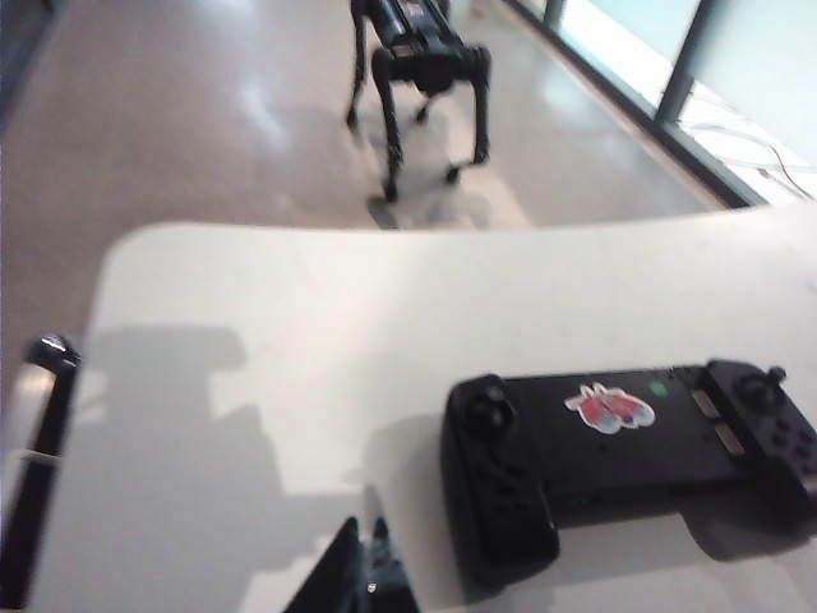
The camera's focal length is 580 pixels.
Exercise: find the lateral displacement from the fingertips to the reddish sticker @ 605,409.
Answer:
11.7 cm right.
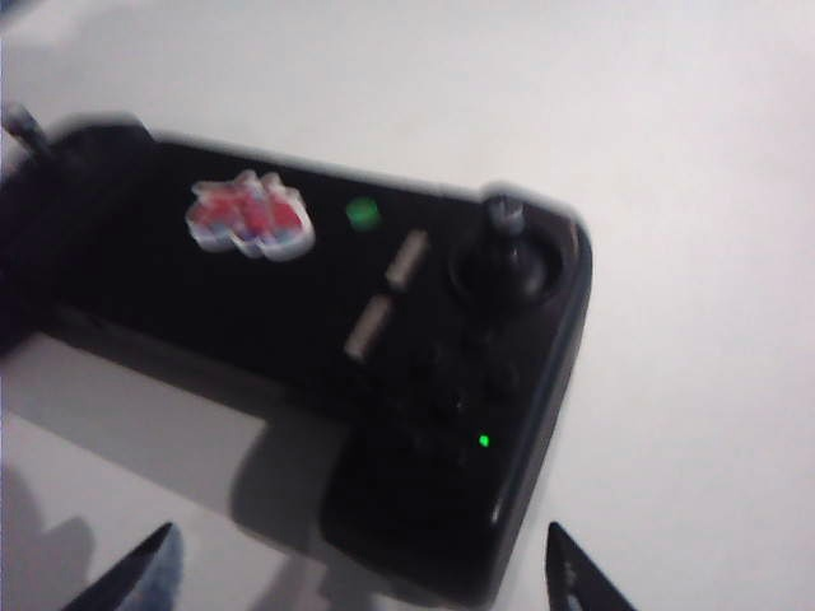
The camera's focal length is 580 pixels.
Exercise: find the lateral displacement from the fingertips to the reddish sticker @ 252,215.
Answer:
4.6 cm left.
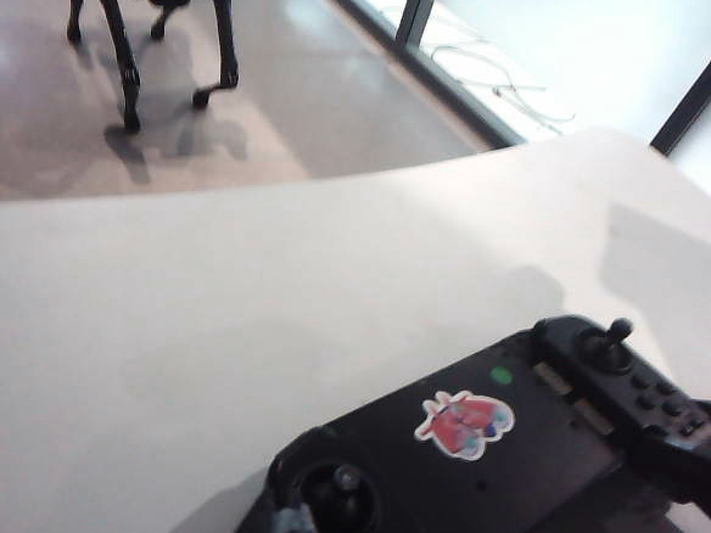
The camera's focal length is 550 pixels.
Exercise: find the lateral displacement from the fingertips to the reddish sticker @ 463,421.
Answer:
6.9 cm right.
